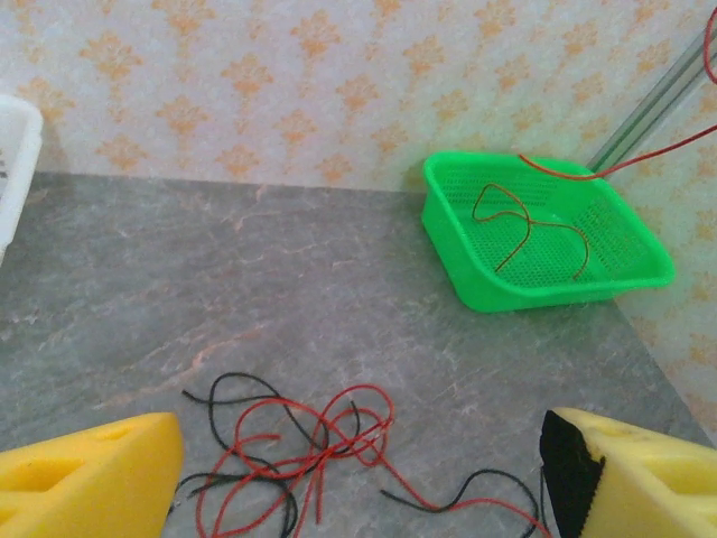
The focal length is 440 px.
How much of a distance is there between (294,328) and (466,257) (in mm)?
233

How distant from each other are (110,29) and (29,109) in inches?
4.74

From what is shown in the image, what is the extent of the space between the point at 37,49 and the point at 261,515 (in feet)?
1.65

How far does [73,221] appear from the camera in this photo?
0.51m

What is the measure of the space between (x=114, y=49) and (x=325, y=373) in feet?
1.35

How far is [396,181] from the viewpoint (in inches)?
28.22

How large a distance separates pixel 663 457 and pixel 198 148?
1.962 ft

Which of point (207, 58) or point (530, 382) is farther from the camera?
point (530, 382)

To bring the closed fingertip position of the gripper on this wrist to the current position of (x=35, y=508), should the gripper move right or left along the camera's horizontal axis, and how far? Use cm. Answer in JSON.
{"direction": "left", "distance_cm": 4.4}

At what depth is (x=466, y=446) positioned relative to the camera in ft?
1.58

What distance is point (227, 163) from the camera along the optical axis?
23.93 inches

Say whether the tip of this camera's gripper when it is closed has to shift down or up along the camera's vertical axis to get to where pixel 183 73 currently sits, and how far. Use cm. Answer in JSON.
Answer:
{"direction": "up", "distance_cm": 25.8}

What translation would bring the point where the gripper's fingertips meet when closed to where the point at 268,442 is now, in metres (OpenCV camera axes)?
(-0.083, 0.132, 0.331)

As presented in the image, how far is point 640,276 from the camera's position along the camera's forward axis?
2.238 ft

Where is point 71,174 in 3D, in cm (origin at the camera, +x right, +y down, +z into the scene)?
(-35.8, -12.2, 55.5)

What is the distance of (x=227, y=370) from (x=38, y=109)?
36.2 centimetres

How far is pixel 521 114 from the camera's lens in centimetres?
67.4

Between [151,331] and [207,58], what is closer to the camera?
[151,331]

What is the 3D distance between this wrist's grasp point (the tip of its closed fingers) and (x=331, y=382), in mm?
401

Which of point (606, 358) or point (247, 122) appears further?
point (606, 358)

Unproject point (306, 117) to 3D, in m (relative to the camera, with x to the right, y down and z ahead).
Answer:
(-0.062, -0.203, 0.584)

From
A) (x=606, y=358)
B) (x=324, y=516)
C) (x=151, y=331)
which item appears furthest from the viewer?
(x=606, y=358)

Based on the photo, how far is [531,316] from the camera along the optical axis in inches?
25.22

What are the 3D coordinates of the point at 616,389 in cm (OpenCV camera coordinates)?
(36.3, 16.4, 60.1)

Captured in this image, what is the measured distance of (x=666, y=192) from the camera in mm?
704

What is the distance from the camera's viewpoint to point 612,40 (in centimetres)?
60.5

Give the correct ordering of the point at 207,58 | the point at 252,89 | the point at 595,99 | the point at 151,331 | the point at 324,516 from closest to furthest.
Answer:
the point at 324,516
the point at 151,331
the point at 207,58
the point at 252,89
the point at 595,99
